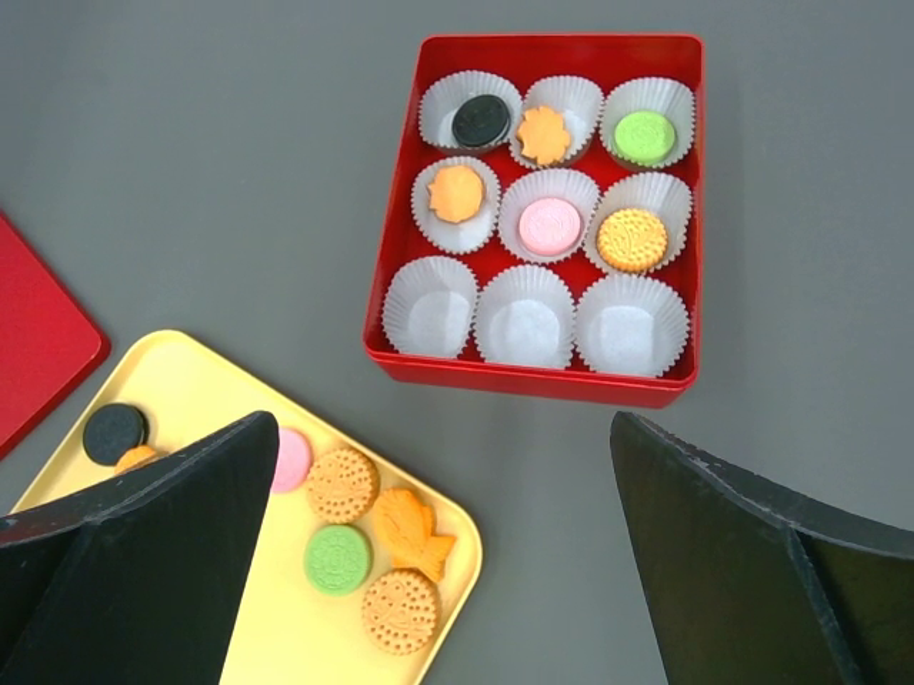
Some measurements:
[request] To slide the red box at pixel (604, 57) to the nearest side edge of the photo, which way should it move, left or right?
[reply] right
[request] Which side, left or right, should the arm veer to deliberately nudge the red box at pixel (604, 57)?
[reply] right
